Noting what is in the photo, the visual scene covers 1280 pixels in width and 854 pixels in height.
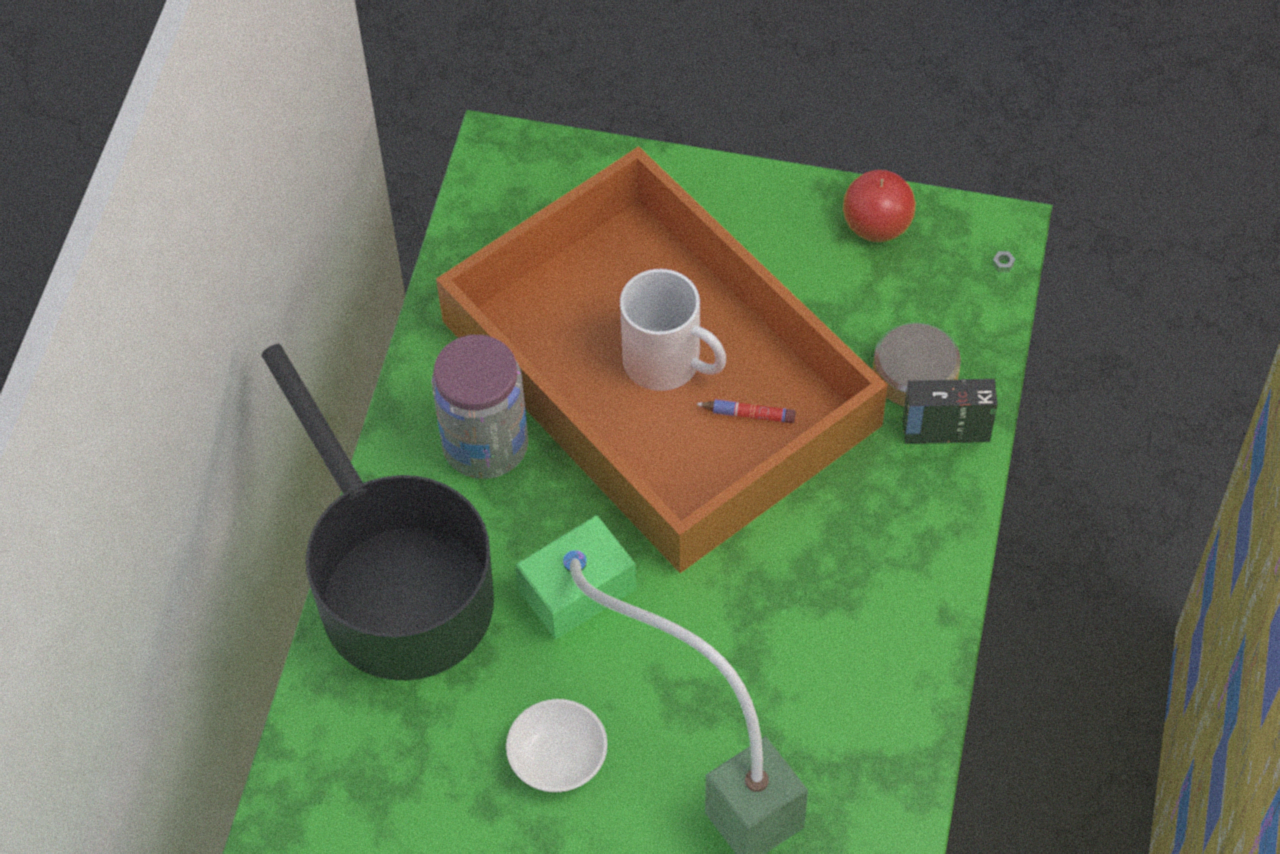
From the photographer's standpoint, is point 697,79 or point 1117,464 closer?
point 1117,464

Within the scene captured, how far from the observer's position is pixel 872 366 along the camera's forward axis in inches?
97.72

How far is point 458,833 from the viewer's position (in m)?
2.23

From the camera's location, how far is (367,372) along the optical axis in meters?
2.90

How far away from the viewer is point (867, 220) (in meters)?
2.52

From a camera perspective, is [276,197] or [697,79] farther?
[697,79]

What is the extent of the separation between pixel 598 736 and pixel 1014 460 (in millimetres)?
1335

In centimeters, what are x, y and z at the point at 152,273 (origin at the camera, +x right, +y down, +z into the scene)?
(-41.5, -13.1, 210.0)

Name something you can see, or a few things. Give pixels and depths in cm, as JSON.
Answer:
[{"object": "mug", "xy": [664, 331], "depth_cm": 250.0}, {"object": "can", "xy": [914, 357], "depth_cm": 244.5}]

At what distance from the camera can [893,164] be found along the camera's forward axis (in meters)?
3.72

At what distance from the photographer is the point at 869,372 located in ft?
7.84

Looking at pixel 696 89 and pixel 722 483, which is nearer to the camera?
pixel 722 483

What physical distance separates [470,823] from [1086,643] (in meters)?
1.30

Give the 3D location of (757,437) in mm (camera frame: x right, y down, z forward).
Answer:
(116, 10, 2437)

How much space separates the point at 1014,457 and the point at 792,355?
3.391 feet

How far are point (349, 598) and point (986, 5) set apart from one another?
1927 mm

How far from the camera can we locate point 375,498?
2.33 meters

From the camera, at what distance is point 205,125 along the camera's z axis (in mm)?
2169
